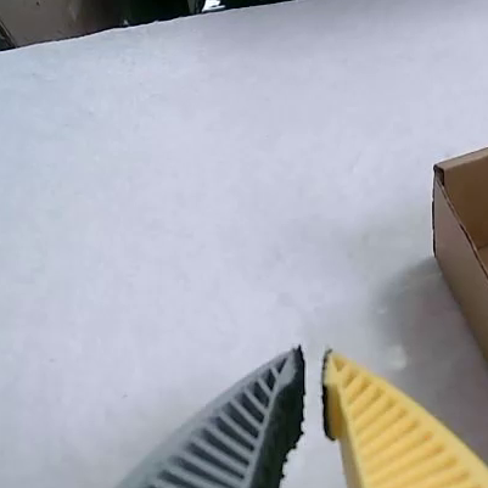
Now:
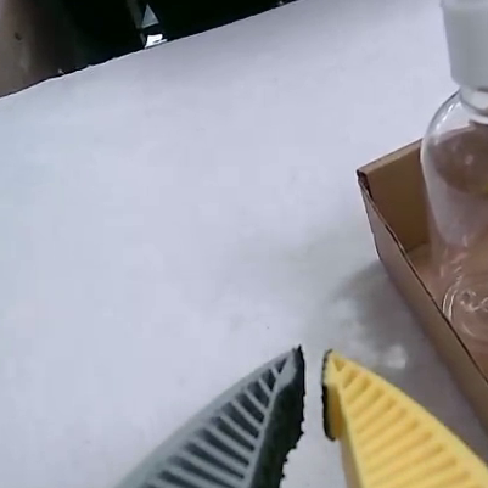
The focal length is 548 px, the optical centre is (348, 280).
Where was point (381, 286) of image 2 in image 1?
[434, 284]
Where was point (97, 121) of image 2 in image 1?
[159, 78]
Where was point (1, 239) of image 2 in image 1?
[52, 183]
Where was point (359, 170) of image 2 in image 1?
[437, 166]
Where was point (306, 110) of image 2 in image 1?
[371, 96]
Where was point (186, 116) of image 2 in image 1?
[249, 86]
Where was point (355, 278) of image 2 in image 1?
[407, 272]
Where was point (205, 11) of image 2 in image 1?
out of view
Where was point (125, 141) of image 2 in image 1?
[186, 103]
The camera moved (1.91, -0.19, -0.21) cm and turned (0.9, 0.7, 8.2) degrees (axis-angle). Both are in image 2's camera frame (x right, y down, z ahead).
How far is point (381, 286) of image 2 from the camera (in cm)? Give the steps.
In image 1: (434, 284)
Lens distortion: small
Corrected for the turn = (434, 284) rotated by (-0.9, -0.7, -8.2) degrees = (427, 281)
Disparity in x = 427 − 381 = 46 px
Pixels from centre = 427 − 348 = 79 px
Depth = (focal length × move right − pixels from centre × move ahead) / disparity = (548 × 1.91 − 79 × (-0.21)) / 46 = (1046.68 − (-16.59)) / 46 = 1063.27 / 46 = 23.1 cm
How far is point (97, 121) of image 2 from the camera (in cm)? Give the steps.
In image 1: (159, 78)
Lens distortion: small
Corrected for the turn = (159, 78) rotated by (-0.9, -0.7, -8.2) degrees = (126, 116)
Disparity in x = 126 − 97 = 29 px
Pixels from centre = 126 − 348 = -222 px
Depth = (focal length × move right − pixels from centre × move ahead) / disparity = (548 × 1.91 − (-222) × (-0.21)) / 29 = (1046.68 − 46.62) / 29 = 1000.06 / 29 = 34.5 cm
